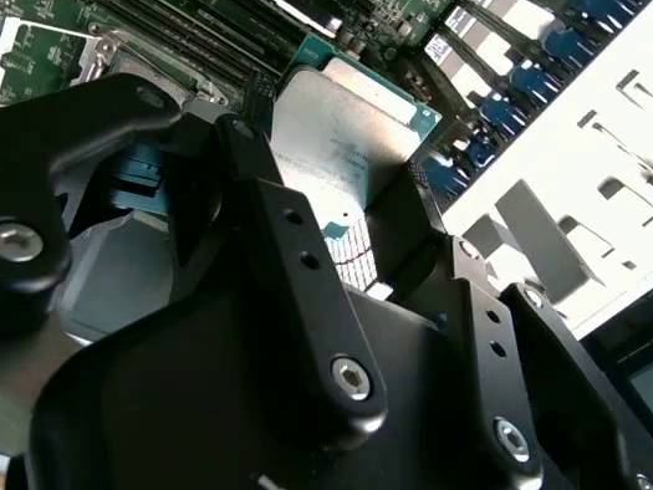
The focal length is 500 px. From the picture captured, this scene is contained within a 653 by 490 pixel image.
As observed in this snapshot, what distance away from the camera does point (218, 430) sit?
0.200ft

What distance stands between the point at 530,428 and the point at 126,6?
33.0cm

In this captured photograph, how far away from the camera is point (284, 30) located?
1.055ft

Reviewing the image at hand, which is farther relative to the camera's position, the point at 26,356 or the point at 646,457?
the point at 646,457

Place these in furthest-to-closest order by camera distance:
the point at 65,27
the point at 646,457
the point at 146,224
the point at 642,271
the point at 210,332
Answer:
1. the point at 642,271
2. the point at 146,224
3. the point at 65,27
4. the point at 646,457
5. the point at 210,332

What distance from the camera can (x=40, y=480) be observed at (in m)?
0.052

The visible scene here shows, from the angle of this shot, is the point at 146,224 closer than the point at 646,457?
No

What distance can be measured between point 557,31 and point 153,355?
0.239 metres

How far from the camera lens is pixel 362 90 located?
13.9cm

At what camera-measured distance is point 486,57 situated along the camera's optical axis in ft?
0.859

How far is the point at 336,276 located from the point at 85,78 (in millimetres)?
313

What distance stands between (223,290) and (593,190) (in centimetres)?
44.0

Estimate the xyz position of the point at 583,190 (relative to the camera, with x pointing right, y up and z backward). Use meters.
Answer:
(0.223, 0.047, -0.439)

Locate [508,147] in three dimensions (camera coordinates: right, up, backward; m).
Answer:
(0.081, 0.044, -0.223)

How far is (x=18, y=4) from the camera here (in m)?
0.299

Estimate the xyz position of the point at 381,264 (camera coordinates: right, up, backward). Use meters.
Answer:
(0.016, -0.006, -0.147)

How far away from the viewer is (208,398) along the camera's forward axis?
6.4 centimetres

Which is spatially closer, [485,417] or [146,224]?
[485,417]

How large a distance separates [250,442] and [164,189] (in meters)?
0.065

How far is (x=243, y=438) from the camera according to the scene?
62 millimetres

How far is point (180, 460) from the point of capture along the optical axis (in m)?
0.056

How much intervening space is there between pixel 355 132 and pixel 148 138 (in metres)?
0.065

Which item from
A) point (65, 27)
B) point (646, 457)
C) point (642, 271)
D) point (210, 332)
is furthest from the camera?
point (642, 271)
